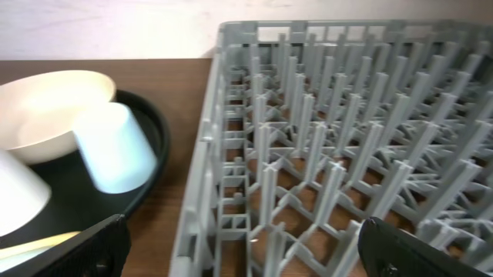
### From the camera's view, to which side is the gripper displaced from the round white plastic cup @ (115, 149), left or right?
right

### Someone sharing the camera's viewpoint is told to glance toward the round white plastic cup @ (115, 149). With 12 o'clock straight ahead, should they glance nearer 9 o'clock or 3 o'clock?
9 o'clock

### If the camera panned right, would the round tray @ (79, 206)'s distance from the centre of the view grow?
yes

